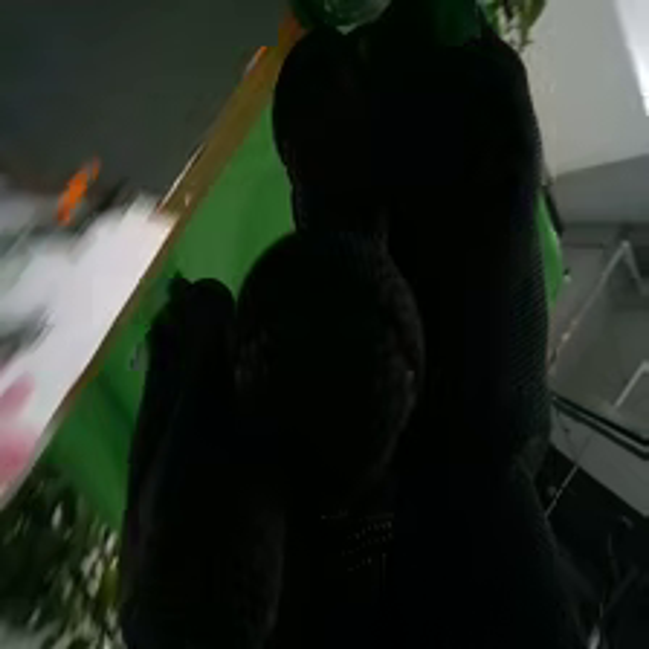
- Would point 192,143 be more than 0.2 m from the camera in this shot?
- yes
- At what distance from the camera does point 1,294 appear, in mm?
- It's 174 mm away.
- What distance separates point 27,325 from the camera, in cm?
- Estimated at 21.1 cm.
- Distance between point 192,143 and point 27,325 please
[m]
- Just about 0.147 m.
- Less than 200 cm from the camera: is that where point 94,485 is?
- yes
